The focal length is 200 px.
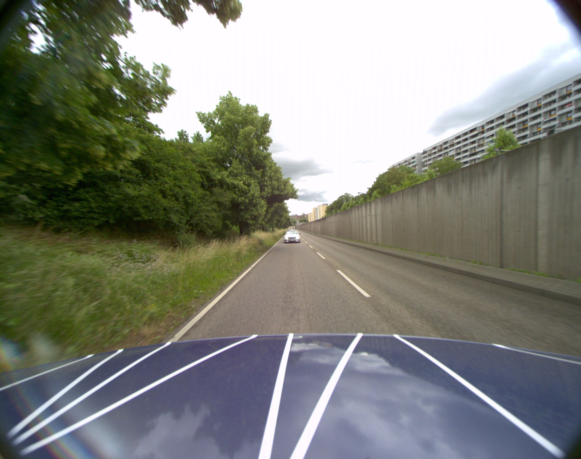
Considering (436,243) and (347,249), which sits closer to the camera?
(436,243)

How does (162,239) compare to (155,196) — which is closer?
(155,196)

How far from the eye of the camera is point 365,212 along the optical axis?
16.7m

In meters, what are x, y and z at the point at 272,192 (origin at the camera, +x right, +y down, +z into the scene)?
(-1.41, -2.86, 14.84)

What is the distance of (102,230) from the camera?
7051 mm

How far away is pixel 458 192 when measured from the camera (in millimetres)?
7299

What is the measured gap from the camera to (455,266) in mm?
7080

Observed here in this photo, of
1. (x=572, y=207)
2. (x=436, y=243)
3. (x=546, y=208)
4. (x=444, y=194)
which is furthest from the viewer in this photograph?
(x=436, y=243)

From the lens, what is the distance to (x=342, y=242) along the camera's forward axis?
20654mm

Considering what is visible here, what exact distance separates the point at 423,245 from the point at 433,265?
7.10 ft

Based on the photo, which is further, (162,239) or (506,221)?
(162,239)

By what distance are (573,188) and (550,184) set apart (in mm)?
404

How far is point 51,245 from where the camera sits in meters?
5.37

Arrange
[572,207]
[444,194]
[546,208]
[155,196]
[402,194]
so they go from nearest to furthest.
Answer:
[572,207]
[546,208]
[155,196]
[444,194]
[402,194]

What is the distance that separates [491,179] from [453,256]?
9.86ft

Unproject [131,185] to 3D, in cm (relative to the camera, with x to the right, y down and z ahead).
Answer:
(-639, -182, 813)

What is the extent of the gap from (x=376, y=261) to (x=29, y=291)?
1044 centimetres

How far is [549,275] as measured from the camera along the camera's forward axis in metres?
4.83

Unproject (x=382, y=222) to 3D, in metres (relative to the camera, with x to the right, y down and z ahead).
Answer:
(6.06, -0.60, 13.59)

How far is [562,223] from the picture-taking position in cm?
456

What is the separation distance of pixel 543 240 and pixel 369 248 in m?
8.83

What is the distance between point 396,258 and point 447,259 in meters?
2.16

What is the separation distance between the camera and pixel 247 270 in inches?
344
